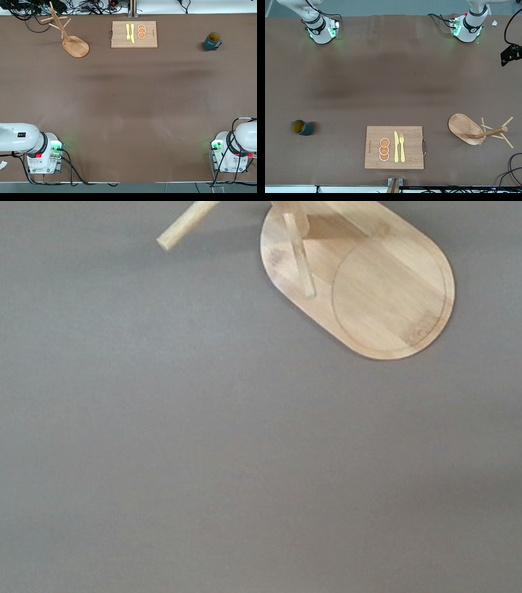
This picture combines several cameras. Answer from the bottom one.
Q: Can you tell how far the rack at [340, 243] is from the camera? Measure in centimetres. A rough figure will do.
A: 58
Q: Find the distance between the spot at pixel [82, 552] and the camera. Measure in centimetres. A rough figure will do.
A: 66
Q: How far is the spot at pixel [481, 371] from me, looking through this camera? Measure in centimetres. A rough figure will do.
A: 57
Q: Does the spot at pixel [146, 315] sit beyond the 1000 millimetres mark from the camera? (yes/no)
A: no
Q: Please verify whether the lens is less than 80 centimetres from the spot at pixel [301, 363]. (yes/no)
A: yes
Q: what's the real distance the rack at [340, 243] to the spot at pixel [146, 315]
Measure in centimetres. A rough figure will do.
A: 23
